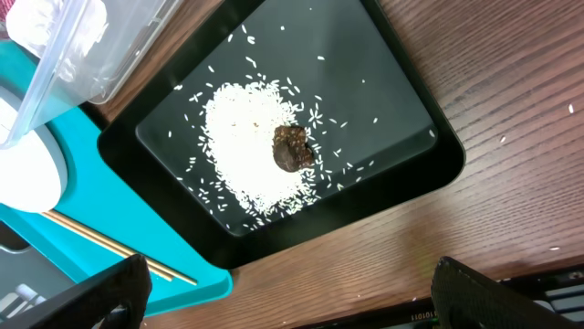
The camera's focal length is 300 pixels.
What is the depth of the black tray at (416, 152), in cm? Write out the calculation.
True span ≈ 20.0 cm
Opposite edges: (206, 22), (329, 231)
Span in the image = √((329 - 206)² + (231 - 22)²) = 243 px
Distance = focal length × true span / span in the image = 300 × 20.0 / 243 = 24.7 cm
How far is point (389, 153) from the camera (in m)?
0.251
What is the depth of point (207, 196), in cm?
32.9
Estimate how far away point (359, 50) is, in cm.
21.5
